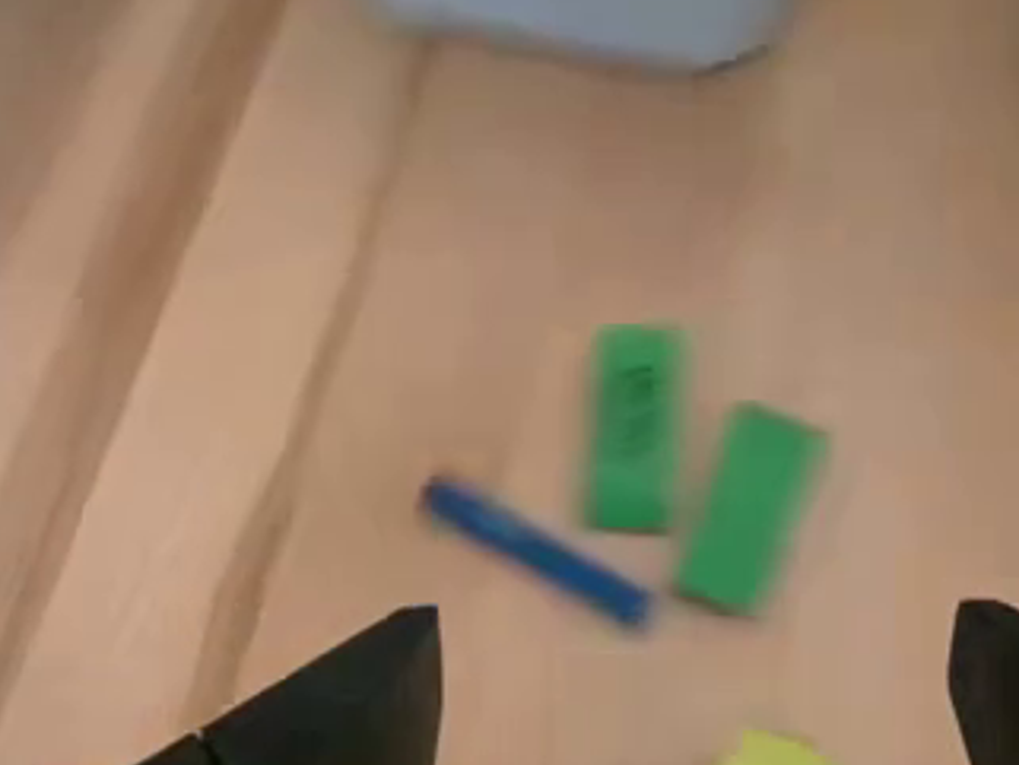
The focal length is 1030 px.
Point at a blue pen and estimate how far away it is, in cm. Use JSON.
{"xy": [452, 499], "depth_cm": 22.7}
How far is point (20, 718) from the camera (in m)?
0.212
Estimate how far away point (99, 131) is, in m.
0.275
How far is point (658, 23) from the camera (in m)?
0.257
